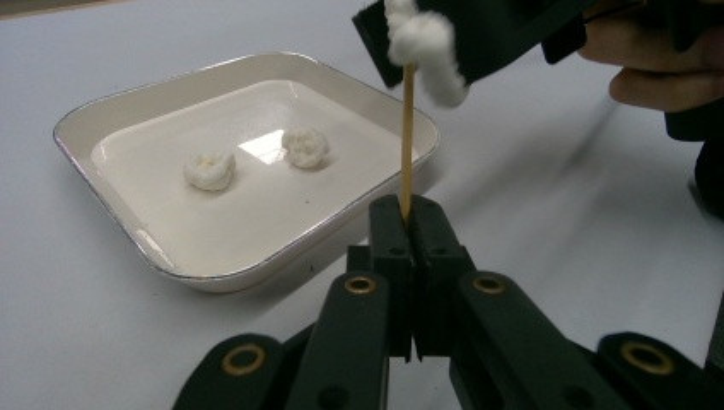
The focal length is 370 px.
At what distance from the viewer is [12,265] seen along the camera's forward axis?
0.464 feet

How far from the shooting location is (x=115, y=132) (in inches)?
7.96

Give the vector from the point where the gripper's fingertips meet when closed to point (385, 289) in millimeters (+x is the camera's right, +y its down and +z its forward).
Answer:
(-6, 7, -48)

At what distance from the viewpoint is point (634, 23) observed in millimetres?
140

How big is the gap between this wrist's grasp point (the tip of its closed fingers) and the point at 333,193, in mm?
69

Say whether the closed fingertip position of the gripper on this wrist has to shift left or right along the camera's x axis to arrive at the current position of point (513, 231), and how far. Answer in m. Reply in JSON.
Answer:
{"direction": "right", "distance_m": 0.059}

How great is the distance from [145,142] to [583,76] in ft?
1.054

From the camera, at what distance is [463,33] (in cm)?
8.1

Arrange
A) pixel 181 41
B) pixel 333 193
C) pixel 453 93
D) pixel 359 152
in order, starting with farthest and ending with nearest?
1. pixel 181 41
2. pixel 359 152
3. pixel 333 193
4. pixel 453 93

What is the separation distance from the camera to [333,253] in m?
0.154

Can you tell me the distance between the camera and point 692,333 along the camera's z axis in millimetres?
135

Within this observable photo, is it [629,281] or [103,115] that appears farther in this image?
[103,115]

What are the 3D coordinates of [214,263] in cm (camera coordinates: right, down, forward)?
(-5.8, 2.3, 14.5)

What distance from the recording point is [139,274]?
14.2 cm

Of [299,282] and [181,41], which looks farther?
[181,41]

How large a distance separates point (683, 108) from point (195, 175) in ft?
0.683

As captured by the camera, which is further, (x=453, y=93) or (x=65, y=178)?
(x=65, y=178)

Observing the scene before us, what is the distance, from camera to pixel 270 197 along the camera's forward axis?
0.570ft

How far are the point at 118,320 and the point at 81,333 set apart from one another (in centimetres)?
1.1

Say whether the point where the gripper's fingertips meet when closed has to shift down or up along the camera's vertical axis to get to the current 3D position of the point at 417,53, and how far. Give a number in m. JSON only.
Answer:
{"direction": "up", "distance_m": 0.041}

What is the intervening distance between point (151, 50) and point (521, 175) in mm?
290

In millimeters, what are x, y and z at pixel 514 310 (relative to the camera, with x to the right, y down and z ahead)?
(24, 17, 59)

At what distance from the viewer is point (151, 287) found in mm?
138

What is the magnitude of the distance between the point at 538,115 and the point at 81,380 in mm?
271

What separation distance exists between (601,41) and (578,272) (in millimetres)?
94

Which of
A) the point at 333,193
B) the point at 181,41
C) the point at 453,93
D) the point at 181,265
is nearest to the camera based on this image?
the point at 453,93

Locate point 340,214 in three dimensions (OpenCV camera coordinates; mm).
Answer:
(-9, 4, 147)
